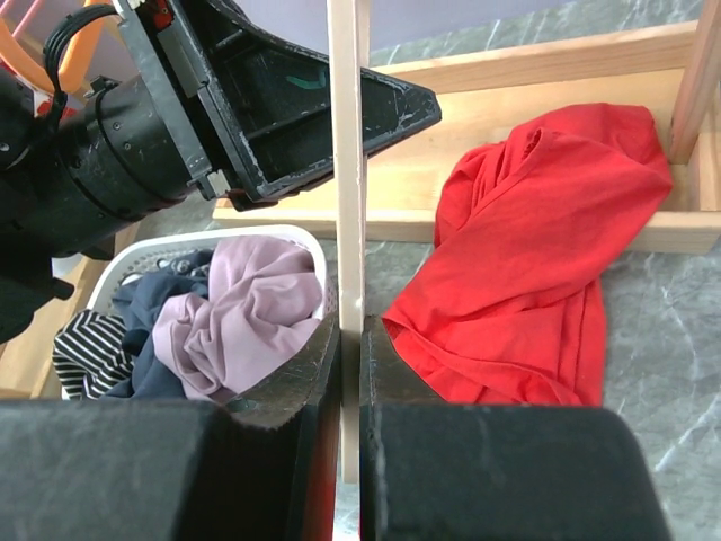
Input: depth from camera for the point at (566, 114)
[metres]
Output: 0.433 m.
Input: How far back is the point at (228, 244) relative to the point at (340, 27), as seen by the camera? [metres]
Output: 0.393 m.
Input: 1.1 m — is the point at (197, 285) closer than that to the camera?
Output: Yep.
